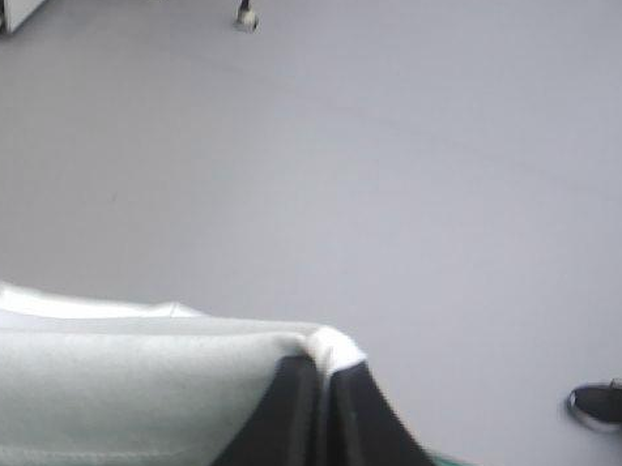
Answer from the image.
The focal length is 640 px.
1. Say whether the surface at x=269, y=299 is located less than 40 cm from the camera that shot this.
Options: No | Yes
No
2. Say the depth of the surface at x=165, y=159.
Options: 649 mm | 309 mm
649 mm
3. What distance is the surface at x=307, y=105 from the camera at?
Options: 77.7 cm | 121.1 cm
77.7 cm
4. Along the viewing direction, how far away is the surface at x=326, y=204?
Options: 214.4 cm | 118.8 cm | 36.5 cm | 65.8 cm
65.8 cm
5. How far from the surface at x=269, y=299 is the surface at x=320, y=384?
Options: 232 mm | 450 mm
450 mm
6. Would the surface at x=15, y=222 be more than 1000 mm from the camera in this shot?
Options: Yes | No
No
